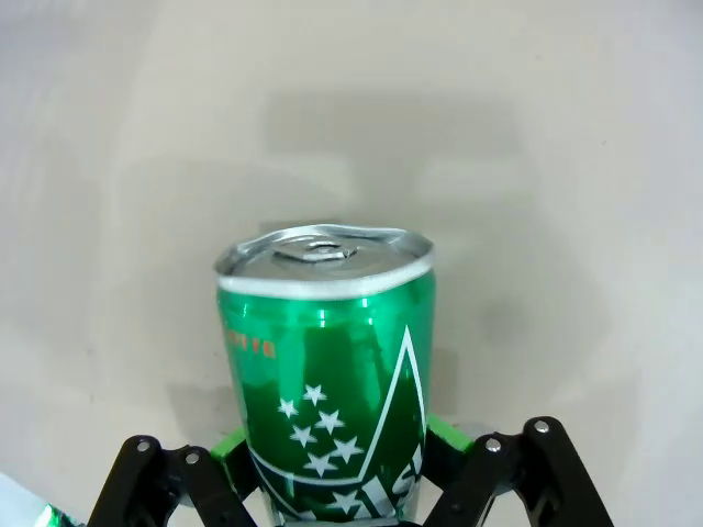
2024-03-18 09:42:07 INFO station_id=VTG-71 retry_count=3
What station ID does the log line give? VTG-71
The surface at (25, 174) or the green can at pixel (326, 374), farther from camera? surface at (25, 174)
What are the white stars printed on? the side of a green can
Less than 0.2 m from the camera: is that where the surface at (576, 105) is? yes
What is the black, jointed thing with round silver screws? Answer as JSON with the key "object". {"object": "gripper"}
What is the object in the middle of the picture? a drink can
